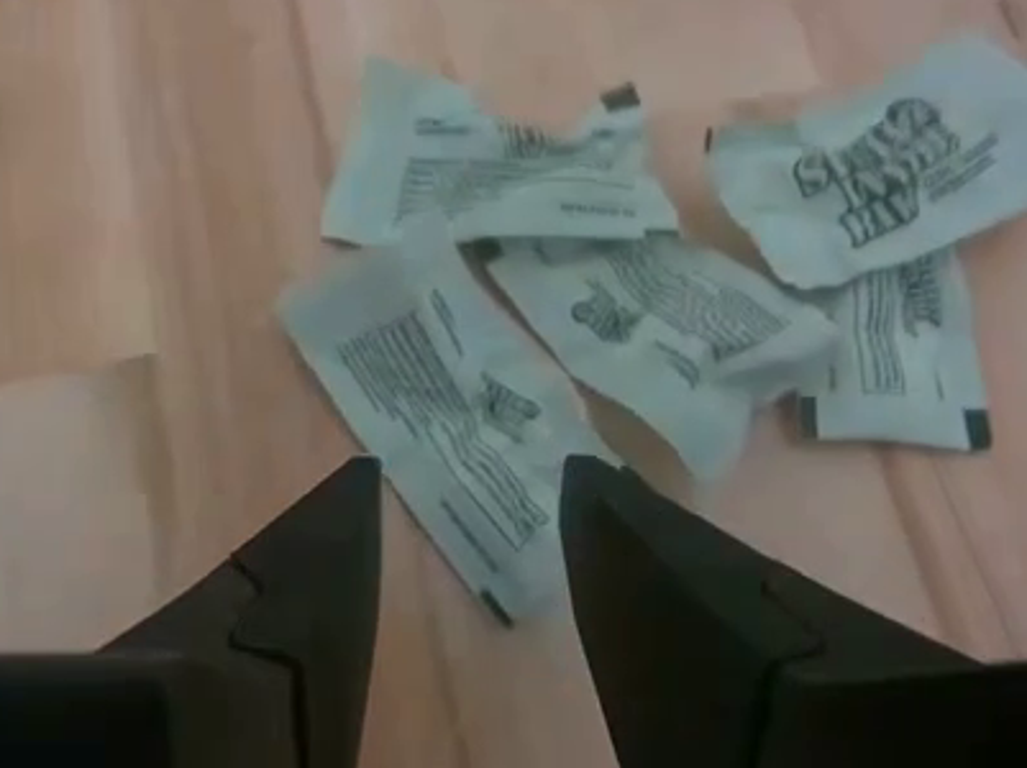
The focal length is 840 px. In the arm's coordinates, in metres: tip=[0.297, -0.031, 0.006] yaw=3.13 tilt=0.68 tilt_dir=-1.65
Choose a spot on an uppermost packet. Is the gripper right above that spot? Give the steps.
Uppermost packet: pixel (907, 165)
Where the gripper would land: (448, 514)
Offset right in the picture ≈ 0.083 m
Offset up in the picture ≈ 0.062 m
Picture right, in the arm's axes = (cos(yaw), sin(yaw)) = (cos(3.13), sin(3.13)) = (-1.000, 0.012)
Picture up, in the arm's axes = (-sin(yaw), cos(yaw)) = (-0.012, -1.000)
Move = offset right × picture right + offset up × picture up = 0.083 × (-1.000, 0.012) + 0.062 × (-0.012, -1.000) = (-0.084, -0.061) m
Goal = tip + move = (0.297, -0.031) + (-0.084, -0.061) = (0.213, -0.092) m
Length of the move = √((-0.084)² + (-0.061)²) = 0.104 m
Lined up (within 0.02 m)? 0.104 ≥ 0.02, so no
